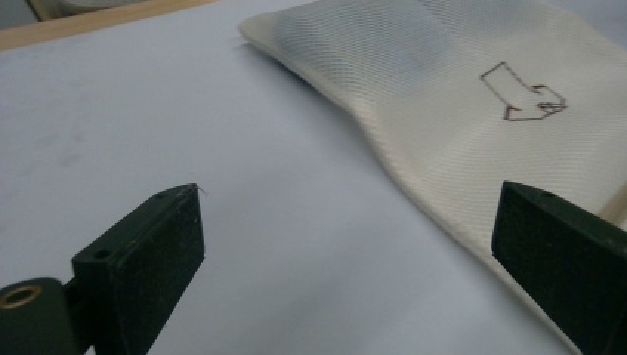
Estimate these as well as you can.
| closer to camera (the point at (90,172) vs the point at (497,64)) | the point at (90,172) |
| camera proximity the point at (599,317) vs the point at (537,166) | the point at (599,317) |
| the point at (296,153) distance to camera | 21.6 cm |
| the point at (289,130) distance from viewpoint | 23.0 cm |
